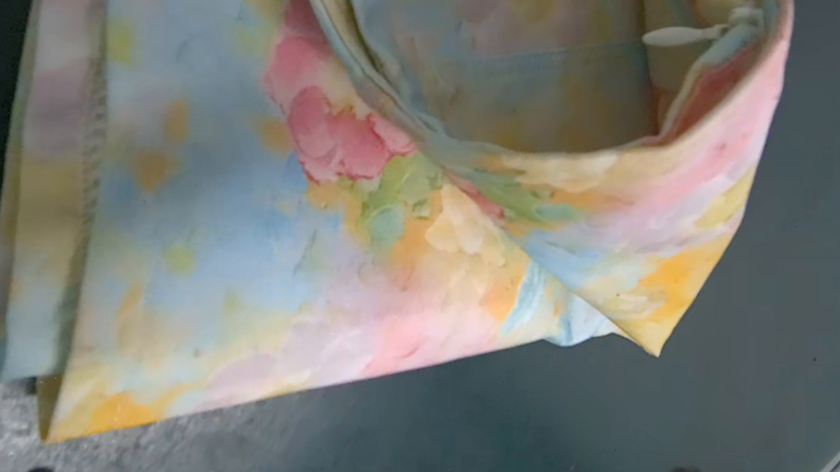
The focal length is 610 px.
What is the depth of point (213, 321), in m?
0.123
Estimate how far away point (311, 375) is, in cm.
13.9
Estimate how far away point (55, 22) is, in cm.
10.7
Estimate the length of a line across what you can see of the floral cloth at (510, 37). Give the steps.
Real size ≈ 15.7 cm
Edge pixels: (28, 37), (788, 37)
Size in the image = 788 − 28 = 760 px
